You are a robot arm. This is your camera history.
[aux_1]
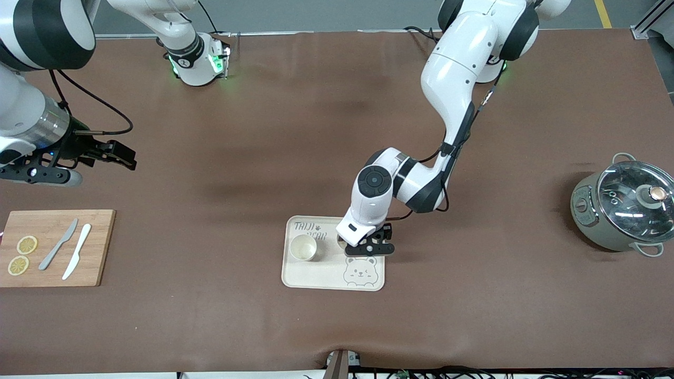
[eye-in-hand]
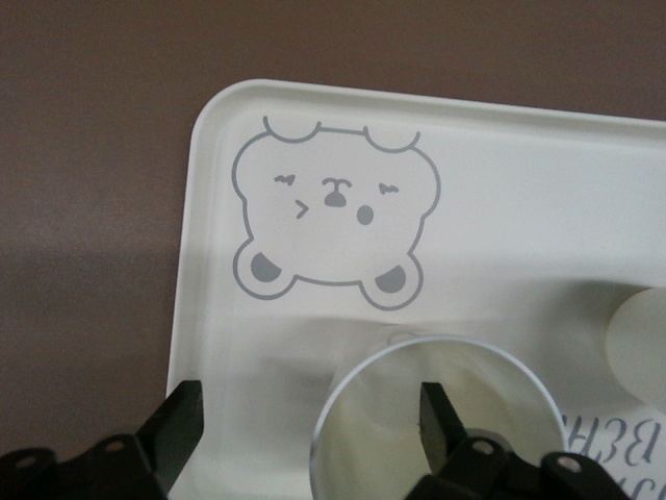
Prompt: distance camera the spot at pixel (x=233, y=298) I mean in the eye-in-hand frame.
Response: 19.8 cm or so.

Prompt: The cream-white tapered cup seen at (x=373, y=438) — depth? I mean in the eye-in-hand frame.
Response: I'd say 19.3 cm.

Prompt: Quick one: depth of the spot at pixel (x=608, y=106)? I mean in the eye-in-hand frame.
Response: That's 20.7 cm.

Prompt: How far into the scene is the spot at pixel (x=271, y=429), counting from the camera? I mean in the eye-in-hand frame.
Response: Depth: 19.7 cm.

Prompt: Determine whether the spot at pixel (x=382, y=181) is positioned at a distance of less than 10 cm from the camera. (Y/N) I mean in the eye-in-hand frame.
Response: N

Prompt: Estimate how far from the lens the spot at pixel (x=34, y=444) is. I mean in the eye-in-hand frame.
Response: Looks like 19.7 cm.

